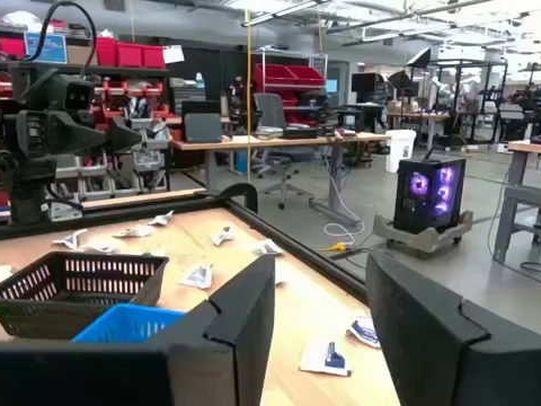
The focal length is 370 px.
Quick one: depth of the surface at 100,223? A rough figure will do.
The depth is 0.81 m.
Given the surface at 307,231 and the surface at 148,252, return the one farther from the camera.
The surface at 307,231 lies farther out.
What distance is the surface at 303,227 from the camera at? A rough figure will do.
2.83 m.
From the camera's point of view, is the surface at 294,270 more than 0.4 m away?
yes
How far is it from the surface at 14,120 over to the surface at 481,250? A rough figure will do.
approx 2.59 m
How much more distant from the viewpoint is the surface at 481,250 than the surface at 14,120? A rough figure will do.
Approximately 1.78 m.
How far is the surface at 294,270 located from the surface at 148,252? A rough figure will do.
My estimate is 0.27 m.
